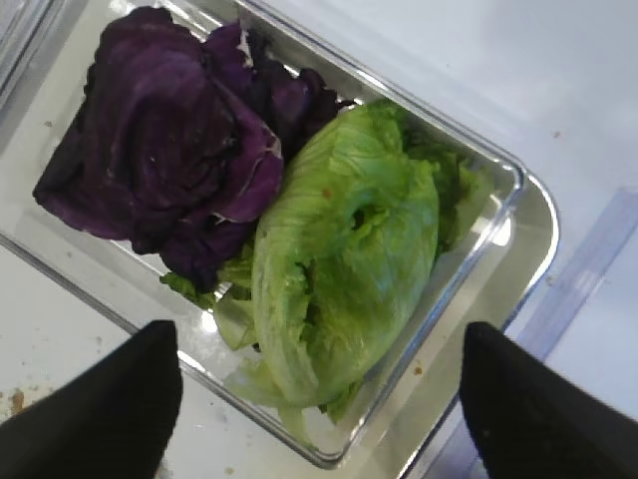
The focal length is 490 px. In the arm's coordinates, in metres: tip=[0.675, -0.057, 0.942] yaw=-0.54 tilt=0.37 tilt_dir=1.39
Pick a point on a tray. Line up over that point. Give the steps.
Tray: pixel (50, 54)
Going straight down, the gripper lands at: (344, 301)
Error right in the picture ≈ -0.151 m
Error up in the picture ≈ 0.111 m
Picture right, in the arm's axes = (cos(yaw), sin(yaw)) = (cos(-0.54), sin(-0.54)) = (0.858, -0.514)
Picture up, in the arm's axes = (-sin(yaw), cos(yaw)) = (0.514, 0.858)
Move = error right × picture right + error up × picture up = -0.151 × (0.858, -0.514) + 0.111 × (0.514, 0.858) = (-0.073, 0.173) m
New position = tip + move = (0.675, -0.057) + (-0.073, 0.173) = (0.602, 0.116) m
Length of the move = √((-0.073)² + 0.173²) = 0.188 m
Lined up to begin with (within 0.02 m)? 0.188 ≥ 0.02, so no
